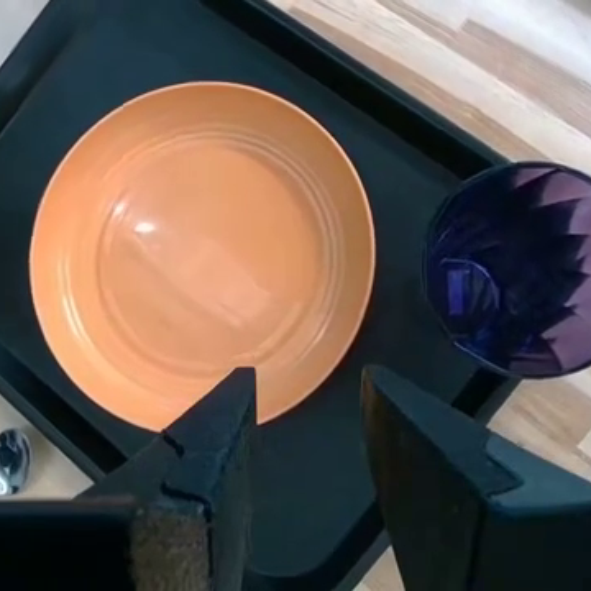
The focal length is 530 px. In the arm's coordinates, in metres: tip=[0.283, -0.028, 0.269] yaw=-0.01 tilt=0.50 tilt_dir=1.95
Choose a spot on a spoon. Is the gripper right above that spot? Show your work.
Spoon: pixel (9, 457)
Spot straight below the gripper: (361, 362)
Error right in the image ≈ -0.264 m
Error up in the image ≈ -0.073 m
Image right, in the arm's axes = (cos(yaw), sin(yaw)) = (cos(-0.01), sin(-0.01)) = (1.000, -0.010)
Image up, in the arm's axes = (-sin(yaw), cos(yaw)) = (0.010, 1.000)
Move = error right * image right + error up * image up = -0.264 * (1.000, -0.010) + (-0.073) * (0.010, 1.000) = (-0.265, -0.070) m
Goal = tip + move = (0.283, -0.028) + (-0.265, -0.070) = (0.018, -0.098) m
Length of the move = sqrt((-0.265)^2 + (-0.070)^2) = 0.274 m
Lined up (within 0.02 m)? 0.274 >= 0.02, so no
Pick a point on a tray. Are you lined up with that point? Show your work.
Tray: pixel (102, 50)
Spot straight below the gripper: (361, 362)
Error right in the image ≈ -0.204 m
Error up in the image ≈ 0.254 m
Image right, in the arm's axes = (cos(yaw), sin(yaw)) = (cos(-0.01), sin(-0.01)) = (1.000, -0.010)
Image up, in the arm's axes = (-sin(yaw), cos(yaw)) = (0.010, 1.000)
Move = error right * image right + error up * image up = -0.204 * (1.000, -0.010) + 0.254 * (0.010, 1.000) = (-0.201, 0.256) m
Goal = tip + move = (0.283, -0.028) + (-0.201, 0.256) = (0.082, 0.228) m
Length of the move = sqrt((-0.201)^2 + 0.256^2) = 0.325 m
Lined up (within 0.02 m)? 0.325 >= 0.02, so no
